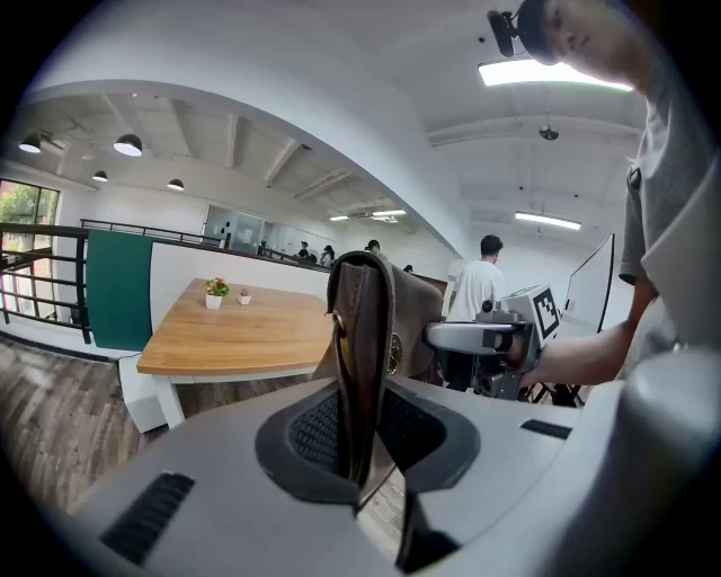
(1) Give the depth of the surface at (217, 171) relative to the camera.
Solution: 406 cm
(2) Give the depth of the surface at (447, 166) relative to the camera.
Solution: 266 cm
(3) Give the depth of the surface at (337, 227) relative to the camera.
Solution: 645 cm
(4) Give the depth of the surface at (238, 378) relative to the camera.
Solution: 39 cm
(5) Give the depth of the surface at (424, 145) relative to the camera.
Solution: 219 cm
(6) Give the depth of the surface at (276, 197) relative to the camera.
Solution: 551 cm
